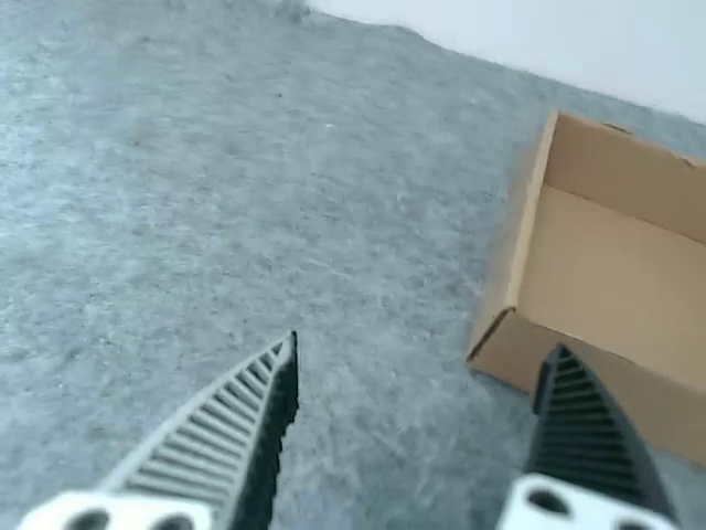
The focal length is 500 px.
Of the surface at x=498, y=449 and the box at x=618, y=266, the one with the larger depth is the box at x=618, y=266.
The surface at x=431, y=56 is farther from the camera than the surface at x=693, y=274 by 14.8 cm.
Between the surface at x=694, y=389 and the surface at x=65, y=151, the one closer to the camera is the surface at x=694, y=389.
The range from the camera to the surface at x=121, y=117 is 37.2 cm.
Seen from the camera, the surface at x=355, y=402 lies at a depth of 25.0 cm.
